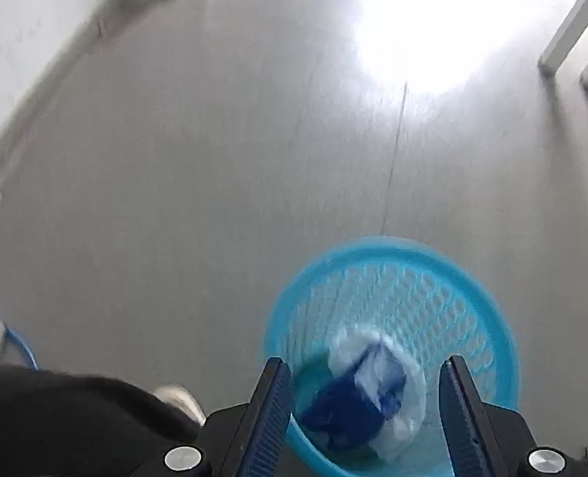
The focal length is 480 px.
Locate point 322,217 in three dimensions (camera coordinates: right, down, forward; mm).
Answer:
(48, -36, 801)

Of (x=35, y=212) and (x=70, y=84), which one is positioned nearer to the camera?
(x=35, y=212)

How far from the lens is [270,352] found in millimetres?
436

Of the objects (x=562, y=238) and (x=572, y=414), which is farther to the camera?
(x=562, y=238)

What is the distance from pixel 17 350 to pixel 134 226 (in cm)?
27.5

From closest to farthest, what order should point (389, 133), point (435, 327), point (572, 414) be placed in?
1. point (435, 327)
2. point (572, 414)
3. point (389, 133)

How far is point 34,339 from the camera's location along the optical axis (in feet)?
2.067

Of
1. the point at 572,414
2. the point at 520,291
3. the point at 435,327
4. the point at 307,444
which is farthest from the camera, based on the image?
the point at 520,291

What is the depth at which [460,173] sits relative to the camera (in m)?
0.897

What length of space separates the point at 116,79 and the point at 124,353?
0.569 m

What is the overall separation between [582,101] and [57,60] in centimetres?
131.3

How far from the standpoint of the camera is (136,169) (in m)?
0.800

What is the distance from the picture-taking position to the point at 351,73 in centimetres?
99.8

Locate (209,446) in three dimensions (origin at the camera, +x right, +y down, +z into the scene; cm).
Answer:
(-1.8, 4.2, 8.9)

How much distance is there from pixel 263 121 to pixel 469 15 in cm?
78.5

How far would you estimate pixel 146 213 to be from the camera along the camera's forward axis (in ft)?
2.495

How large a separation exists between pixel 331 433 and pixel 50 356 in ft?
1.379

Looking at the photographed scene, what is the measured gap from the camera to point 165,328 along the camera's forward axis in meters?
0.671

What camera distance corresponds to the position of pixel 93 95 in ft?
2.859

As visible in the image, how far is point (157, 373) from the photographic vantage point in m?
0.635

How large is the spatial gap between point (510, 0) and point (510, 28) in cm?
21.6

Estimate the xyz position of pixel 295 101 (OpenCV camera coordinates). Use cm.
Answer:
(-0.1, -27.5, 93.0)

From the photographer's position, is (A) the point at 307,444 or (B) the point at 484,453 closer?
(B) the point at 484,453
